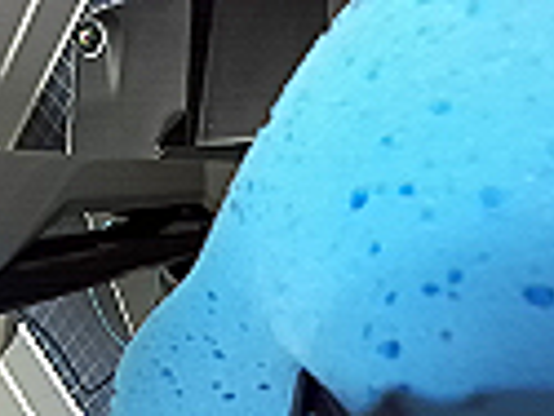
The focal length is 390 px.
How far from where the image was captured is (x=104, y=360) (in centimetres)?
104.5

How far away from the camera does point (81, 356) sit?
1075 mm

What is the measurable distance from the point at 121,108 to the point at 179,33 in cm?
13.6

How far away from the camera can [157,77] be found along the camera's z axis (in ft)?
1.754

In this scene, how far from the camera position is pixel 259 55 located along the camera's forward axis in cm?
50.9

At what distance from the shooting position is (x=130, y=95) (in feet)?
1.815

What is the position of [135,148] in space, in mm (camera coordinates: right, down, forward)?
(-199, -84, 542)

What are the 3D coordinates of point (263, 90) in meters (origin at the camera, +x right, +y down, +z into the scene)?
(-0.017, -0.151, 0.500)

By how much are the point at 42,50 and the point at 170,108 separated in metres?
0.733

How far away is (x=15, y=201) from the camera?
174mm

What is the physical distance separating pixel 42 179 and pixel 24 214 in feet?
0.062

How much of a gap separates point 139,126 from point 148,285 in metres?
0.222

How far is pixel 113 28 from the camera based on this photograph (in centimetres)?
57.2

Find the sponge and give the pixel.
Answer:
(445,201)

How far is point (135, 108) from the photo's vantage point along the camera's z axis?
0.548 meters

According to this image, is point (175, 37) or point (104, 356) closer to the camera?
point (175, 37)

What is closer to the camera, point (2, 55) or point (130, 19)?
point (130, 19)
